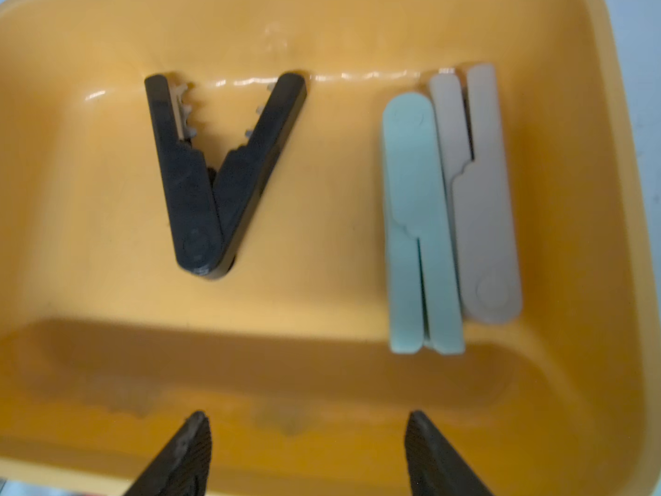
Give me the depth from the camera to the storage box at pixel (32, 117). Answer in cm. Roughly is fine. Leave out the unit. 21
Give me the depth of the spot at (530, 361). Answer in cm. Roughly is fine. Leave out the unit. 18
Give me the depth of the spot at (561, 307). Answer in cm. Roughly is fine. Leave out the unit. 16
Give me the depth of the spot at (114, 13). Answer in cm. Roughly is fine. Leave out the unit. 19
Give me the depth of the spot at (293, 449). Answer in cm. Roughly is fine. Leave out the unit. 15
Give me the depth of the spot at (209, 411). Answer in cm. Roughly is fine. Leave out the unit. 18
